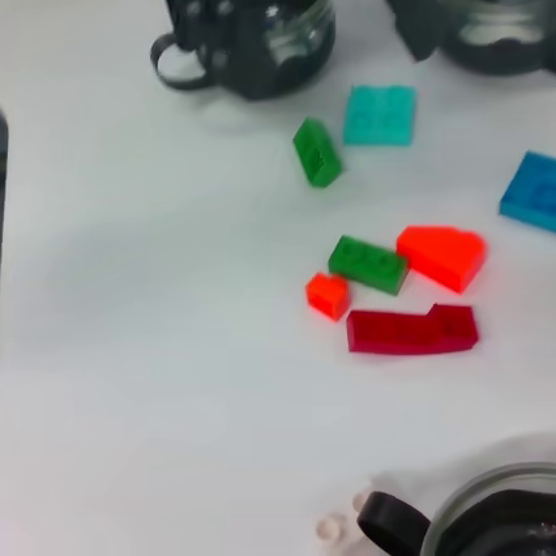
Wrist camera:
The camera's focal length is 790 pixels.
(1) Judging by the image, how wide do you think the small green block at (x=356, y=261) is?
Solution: About 0.7 in.
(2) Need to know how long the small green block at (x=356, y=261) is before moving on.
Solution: About 1.3 in.
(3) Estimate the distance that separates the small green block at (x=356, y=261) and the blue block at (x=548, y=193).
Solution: About 3.4 in.
